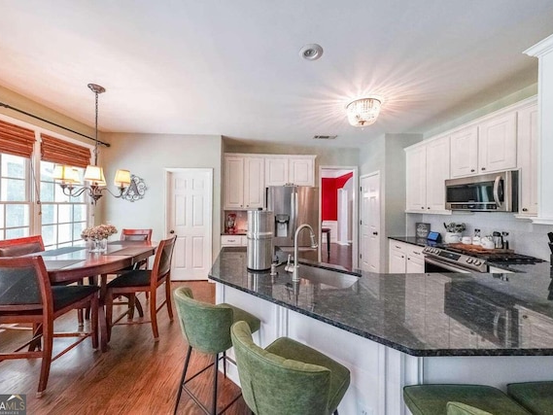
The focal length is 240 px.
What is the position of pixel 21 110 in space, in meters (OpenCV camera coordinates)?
(-3.00, -1.15, 2.84)

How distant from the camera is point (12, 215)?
2754mm

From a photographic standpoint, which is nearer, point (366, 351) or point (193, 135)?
point (366, 351)

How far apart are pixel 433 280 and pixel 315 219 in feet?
10.2

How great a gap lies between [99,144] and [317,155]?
395cm

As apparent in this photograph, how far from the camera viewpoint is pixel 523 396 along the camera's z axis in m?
0.89

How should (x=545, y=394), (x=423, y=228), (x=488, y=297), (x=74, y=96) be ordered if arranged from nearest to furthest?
(x=545, y=394) < (x=488, y=297) < (x=74, y=96) < (x=423, y=228)

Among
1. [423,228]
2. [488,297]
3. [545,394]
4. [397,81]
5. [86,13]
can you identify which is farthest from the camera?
[423,228]

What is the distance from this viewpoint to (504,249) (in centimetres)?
264

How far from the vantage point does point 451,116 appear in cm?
333

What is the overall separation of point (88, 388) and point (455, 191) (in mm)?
4044

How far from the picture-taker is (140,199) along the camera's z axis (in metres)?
4.27

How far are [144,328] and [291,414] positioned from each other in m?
2.46

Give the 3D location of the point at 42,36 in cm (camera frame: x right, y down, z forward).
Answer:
(-178, -130, 183)

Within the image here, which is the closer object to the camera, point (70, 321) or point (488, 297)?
point (488, 297)

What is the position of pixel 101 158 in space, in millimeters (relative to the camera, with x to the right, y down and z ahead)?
(-3054, -849, 4212)

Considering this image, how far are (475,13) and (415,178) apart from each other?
2.51 m

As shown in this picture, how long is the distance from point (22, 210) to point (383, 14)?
4164 mm

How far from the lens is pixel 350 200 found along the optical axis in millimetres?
8268

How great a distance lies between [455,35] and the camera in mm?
1774

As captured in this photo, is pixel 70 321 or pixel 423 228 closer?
pixel 70 321

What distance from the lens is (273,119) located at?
351 centimetres

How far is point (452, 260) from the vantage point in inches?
99.6
